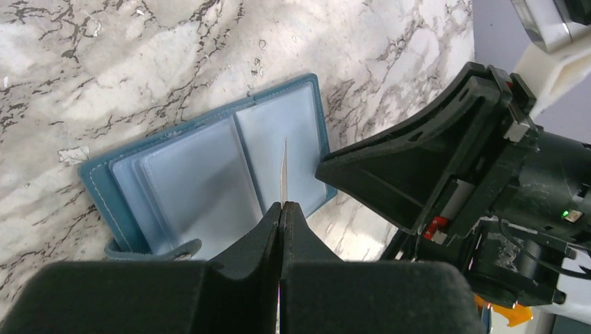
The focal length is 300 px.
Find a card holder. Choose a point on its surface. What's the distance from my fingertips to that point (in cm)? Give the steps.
Where the fingertips would meet: at (283, 208), depth ~ 14.9 cm
Card holder: at (183, 187), depth ~ 16.4 cm
Forward = object depth - fingertip depth = 16.4 - 14.9 = 1.5 cm
Right of the fingertips ~ -5.5 cm
Down from the fingertips ~ -0.9 cm
Total distance = sqrt(forward**2 + right**2 + down**2) = sqrt(1.5**2 + (-5.5)**2 + (-0.9)**2) = 5.8 cm
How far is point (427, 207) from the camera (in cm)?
18.3
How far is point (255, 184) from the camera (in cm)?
19.9
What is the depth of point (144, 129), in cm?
15.1
